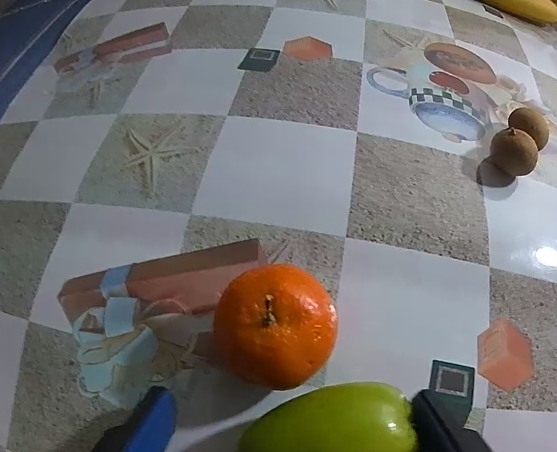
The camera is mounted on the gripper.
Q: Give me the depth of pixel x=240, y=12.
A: Somewhere near 9.4 inches.
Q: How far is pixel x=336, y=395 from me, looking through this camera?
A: Looks like 3.7 inches.
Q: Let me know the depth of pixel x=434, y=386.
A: Approximately 4.7 inches.
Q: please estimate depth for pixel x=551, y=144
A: 7.1 inches from the camera.
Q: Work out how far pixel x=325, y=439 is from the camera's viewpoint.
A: Its depth is about 3.3 inches.
